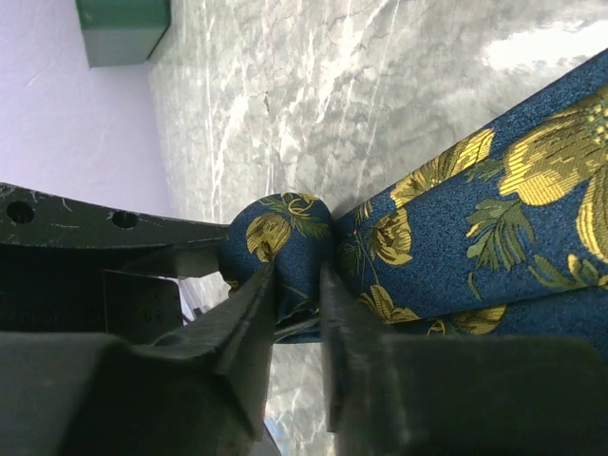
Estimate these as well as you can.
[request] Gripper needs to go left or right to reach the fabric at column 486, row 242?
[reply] Right.
